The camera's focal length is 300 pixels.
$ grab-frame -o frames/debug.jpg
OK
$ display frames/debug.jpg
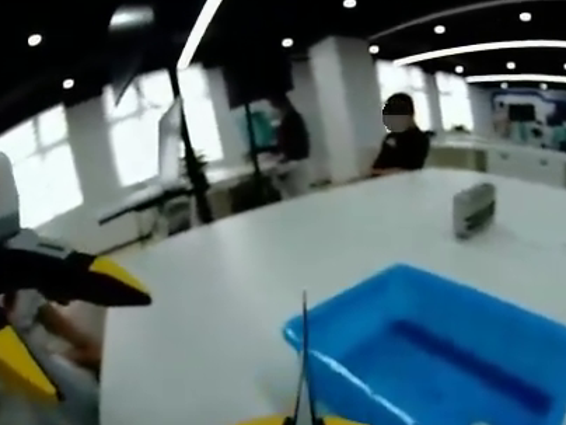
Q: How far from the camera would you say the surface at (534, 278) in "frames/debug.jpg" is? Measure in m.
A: 0.25 m
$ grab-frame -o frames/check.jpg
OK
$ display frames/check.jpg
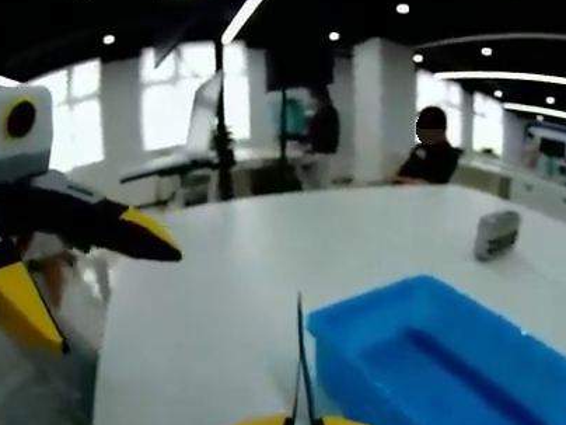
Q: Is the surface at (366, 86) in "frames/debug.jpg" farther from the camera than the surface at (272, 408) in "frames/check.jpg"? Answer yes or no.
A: yes
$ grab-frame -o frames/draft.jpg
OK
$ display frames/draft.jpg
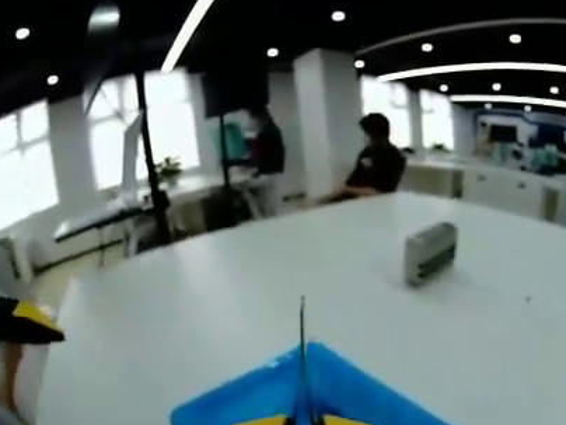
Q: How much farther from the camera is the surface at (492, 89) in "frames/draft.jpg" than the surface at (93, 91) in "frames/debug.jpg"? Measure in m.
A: 1.01 m
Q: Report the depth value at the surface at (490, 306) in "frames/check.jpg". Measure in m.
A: 0.26 m
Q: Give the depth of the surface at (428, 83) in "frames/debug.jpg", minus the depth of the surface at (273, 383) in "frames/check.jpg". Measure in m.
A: 4.74 m
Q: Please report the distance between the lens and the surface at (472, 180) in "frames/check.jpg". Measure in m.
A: 2.86 m
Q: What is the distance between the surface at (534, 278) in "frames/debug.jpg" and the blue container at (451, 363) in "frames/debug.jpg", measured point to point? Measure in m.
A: 0.20 m
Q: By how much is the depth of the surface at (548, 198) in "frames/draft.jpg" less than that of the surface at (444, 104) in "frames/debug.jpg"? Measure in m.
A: 3.19 m
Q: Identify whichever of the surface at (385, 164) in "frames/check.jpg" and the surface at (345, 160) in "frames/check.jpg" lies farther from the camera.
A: the surface at (345, 160) in "frames/check.jpg"
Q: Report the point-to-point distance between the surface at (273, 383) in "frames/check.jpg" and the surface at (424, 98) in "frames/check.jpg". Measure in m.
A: 5.29 m
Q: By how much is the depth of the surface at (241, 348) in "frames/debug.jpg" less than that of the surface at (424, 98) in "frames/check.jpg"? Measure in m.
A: 4.17 m
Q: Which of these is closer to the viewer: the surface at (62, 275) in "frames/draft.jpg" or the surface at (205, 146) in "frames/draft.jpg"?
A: the surface at (62, 275) in "frames/draft.jpg"
